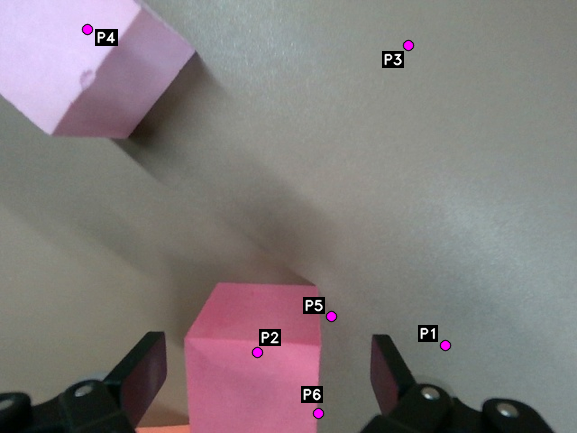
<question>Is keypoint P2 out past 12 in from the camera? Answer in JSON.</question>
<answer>{"estimate": false}</answer>
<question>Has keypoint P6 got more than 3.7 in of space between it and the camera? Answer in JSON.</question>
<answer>{"estimate": true}</answer>
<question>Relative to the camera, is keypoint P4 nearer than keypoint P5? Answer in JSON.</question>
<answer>{"estimate": true}</answer>
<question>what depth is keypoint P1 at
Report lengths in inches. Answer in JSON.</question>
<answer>{"estimate_in": 8.2}</answer>
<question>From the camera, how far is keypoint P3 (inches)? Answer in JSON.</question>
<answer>{"estimate_in": 6.8}</answer>
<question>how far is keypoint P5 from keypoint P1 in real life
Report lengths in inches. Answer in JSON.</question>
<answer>{"estimate_in": 2.8}</answer>
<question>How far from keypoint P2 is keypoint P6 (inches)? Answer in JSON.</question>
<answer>{"estimate_in": 4.3}</answer>
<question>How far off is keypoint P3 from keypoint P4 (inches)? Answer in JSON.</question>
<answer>{"estimate_in": 5.6}</answer>
